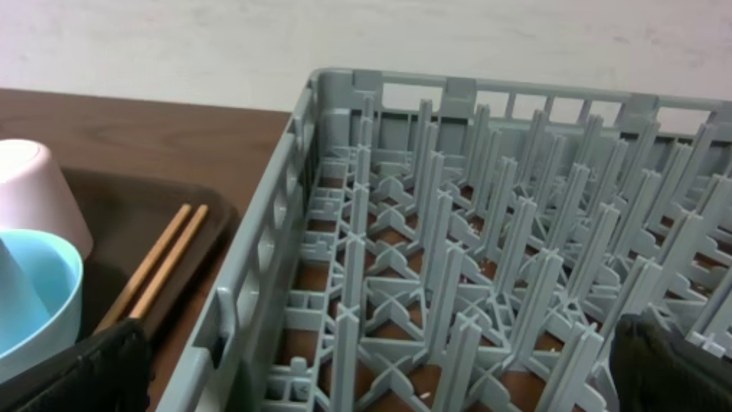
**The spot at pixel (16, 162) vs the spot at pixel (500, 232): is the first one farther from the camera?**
Nope.

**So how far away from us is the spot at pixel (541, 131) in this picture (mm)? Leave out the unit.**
444

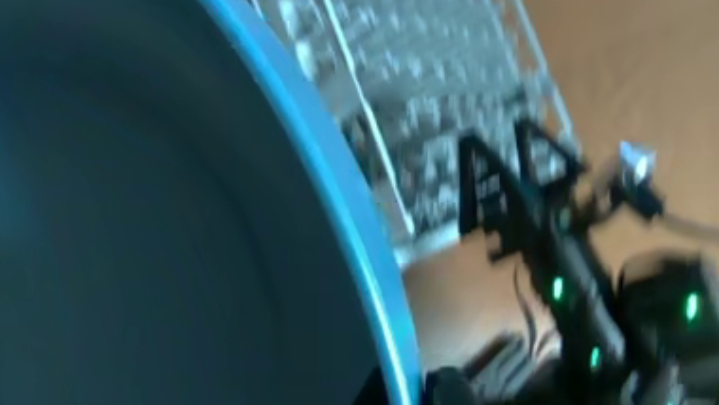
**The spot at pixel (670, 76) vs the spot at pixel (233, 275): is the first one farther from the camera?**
Yep.

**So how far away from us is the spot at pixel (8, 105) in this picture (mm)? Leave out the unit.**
131

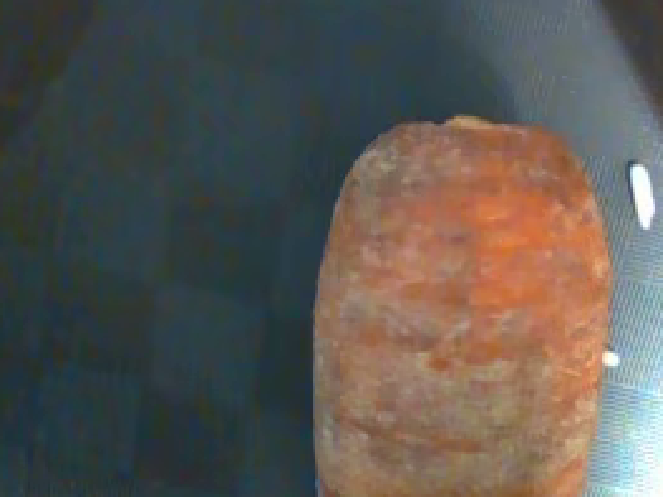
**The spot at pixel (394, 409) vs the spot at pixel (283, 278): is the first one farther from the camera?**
Nope.

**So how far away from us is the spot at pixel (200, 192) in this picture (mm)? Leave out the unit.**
90

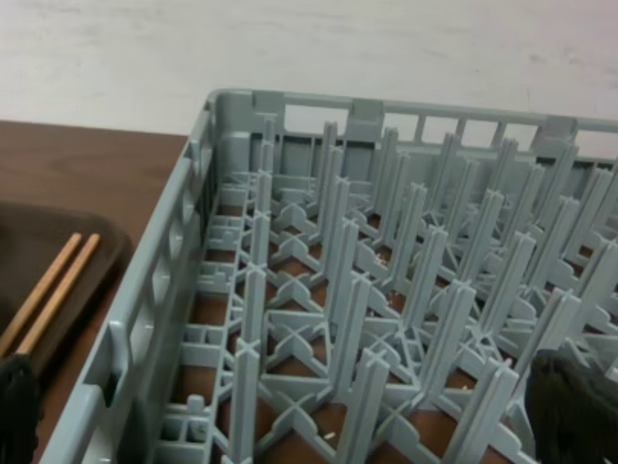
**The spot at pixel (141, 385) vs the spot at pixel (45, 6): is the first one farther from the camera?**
Nope.

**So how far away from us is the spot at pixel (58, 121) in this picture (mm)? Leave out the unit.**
584

